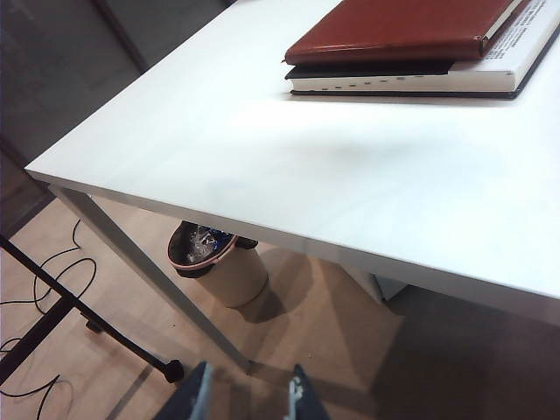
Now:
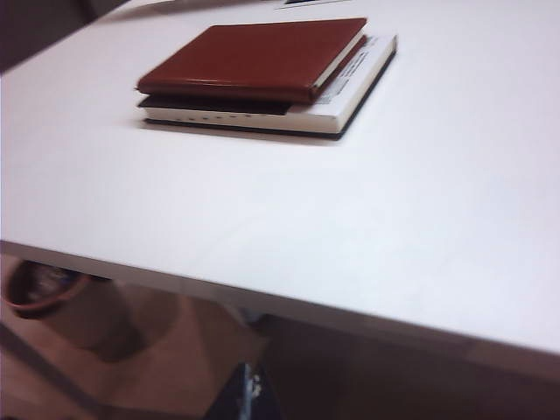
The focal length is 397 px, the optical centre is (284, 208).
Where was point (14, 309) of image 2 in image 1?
[176, 268]
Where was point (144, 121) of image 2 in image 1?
[290, 93]
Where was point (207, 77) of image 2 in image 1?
[358, 42]
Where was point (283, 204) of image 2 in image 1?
[447, 173]
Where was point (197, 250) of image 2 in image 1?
[352, 221]
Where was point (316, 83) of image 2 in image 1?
[486, 35]
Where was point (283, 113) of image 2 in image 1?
[445, 72]
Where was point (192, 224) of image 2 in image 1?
[345, 194]
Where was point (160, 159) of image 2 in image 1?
[309, 131]
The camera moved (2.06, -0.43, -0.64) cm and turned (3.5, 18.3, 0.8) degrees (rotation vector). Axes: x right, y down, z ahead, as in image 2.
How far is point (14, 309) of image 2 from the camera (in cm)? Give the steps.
In image 1: (176, 268)
Lens distortion: small
Without the rotation = (176, 268) rotated by (-3.5, -18.3, -0.8) degrees = (20, 308)
Parallax in x = 20 - 14 = 6 px, too small to triangulate
Estimated depth ≈ 99.8 cm
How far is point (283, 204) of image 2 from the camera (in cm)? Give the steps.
In image 1: (447, 173)
Lens distortion: small
Without the rotation = (447, 173) rotated by (-3.5, -18.3, -0.8) degrees = (311, 198)
Parallax in x = 311 - 283 = 28 px
Pixels from centre = 311 - 284 = 27 px
Depth = (focal length * move right - pixels from centre * move ahead) / parallax = (397 * 2.06 - 27 * (-0.64)) / 28 = (817.82 - (-17.28)) / 28 = 835.1 / 28 = 29.8 cm
